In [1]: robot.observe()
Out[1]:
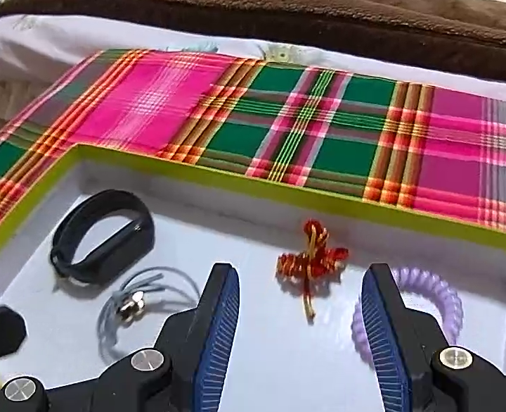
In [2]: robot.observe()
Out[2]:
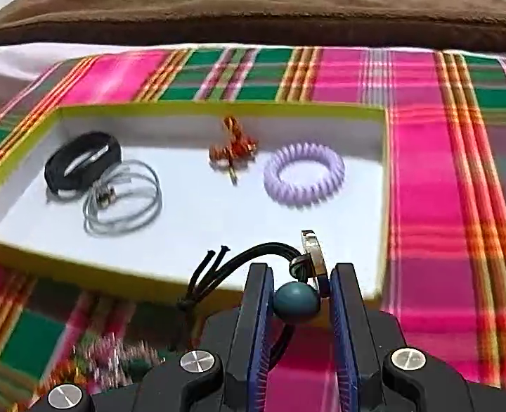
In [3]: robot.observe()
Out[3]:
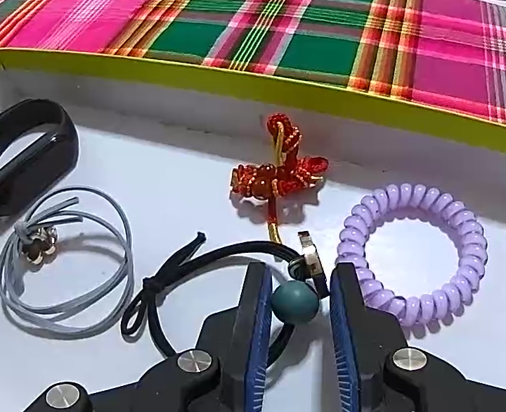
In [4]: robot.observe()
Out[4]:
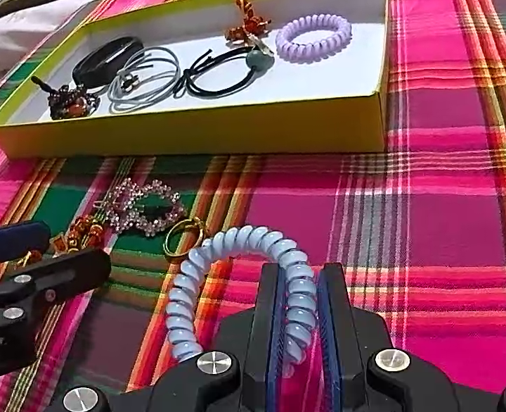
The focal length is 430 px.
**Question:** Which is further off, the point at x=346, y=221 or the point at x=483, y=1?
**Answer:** point at x=483, y=1

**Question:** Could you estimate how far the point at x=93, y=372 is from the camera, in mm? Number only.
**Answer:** 167

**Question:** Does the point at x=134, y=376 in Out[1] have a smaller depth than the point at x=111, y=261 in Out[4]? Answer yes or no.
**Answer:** yes

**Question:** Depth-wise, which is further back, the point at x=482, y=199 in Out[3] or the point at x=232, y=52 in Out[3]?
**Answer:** point at x=232, y=52 in Out[3]

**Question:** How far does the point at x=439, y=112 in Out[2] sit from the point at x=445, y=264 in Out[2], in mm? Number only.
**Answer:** 147

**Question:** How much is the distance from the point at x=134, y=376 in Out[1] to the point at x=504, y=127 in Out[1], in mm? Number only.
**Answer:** 288

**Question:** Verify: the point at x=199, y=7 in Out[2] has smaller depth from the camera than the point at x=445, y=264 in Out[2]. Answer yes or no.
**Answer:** no

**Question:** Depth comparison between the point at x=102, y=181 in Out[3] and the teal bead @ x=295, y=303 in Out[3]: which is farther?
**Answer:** point at x=102, y=181 in Out[3]

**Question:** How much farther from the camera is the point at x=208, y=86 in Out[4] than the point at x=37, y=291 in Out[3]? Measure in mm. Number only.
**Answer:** 128

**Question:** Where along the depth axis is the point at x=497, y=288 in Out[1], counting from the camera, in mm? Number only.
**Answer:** 189

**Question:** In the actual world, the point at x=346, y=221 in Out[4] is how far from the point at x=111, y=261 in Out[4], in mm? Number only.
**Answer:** 113

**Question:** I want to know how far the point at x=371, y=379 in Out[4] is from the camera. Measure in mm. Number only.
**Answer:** 73

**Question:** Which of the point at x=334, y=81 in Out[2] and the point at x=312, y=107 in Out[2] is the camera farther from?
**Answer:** point at x=334, y=81 in Out[2]

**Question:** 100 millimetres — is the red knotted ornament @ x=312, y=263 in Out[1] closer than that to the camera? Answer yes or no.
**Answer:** no

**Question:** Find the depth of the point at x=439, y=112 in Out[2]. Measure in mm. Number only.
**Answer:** 312

